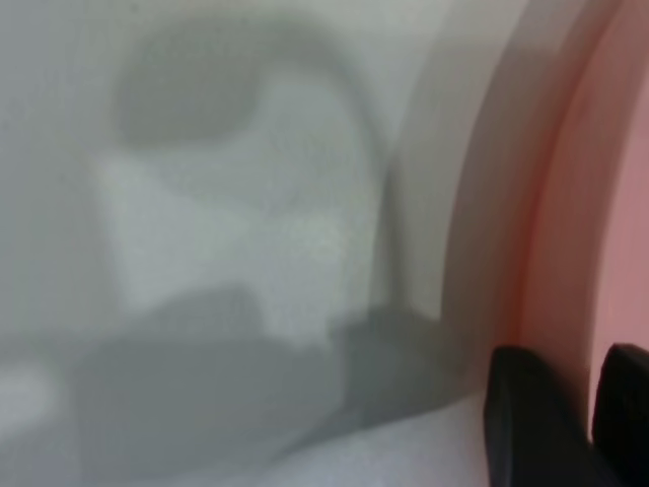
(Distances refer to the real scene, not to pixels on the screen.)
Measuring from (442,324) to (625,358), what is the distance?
0.037 m

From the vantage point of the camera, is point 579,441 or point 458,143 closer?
point 579,441

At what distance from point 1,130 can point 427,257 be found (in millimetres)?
82

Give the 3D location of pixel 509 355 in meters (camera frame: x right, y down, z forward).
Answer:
(0.034, 0.020, 0.120)

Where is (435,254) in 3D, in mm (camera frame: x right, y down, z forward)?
(22, 1, 131)

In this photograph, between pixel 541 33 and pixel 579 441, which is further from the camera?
pixel 541 33

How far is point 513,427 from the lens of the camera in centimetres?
9.6

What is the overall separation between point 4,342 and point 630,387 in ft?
0.336

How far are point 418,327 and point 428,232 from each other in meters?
0.021

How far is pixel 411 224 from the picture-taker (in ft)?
0.428

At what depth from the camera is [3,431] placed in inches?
3.78

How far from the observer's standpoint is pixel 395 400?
13.8 centimetres

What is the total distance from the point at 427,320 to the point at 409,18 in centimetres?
6.3

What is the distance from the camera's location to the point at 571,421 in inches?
3.84

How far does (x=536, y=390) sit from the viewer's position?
106mm

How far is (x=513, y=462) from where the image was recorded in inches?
3.43

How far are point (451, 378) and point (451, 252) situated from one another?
31 millimetres

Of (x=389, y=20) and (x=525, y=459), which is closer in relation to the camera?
(x=525, y=459)

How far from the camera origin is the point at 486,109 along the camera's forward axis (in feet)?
0.424

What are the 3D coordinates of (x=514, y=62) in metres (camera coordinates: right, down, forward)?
(0.038, -0.039, 0.130)

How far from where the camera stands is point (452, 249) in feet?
0.433
